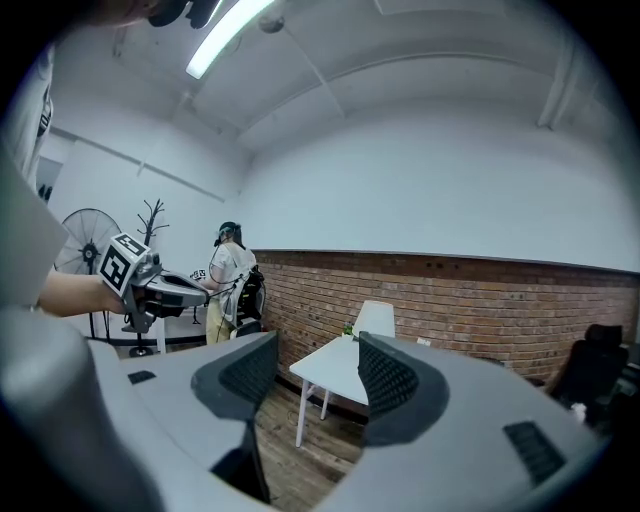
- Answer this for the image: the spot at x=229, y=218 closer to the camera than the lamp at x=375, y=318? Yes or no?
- No
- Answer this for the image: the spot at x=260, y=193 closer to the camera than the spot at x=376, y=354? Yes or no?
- No
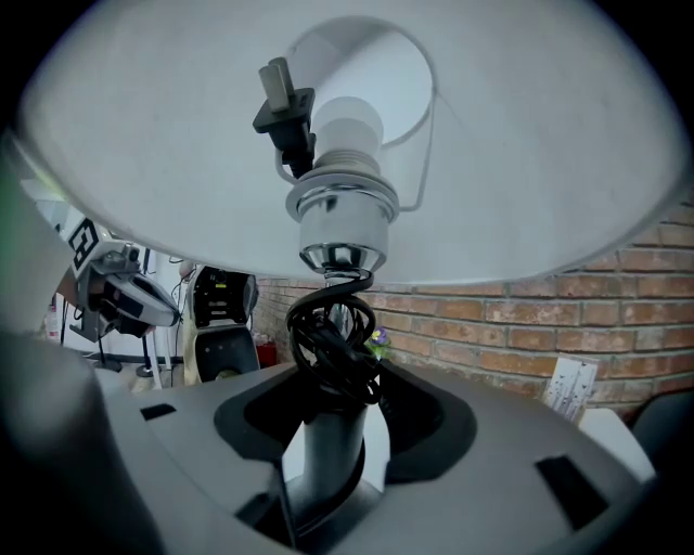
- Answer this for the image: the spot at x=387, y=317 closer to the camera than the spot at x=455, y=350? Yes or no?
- No
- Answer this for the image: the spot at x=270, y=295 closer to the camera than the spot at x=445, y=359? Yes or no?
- No
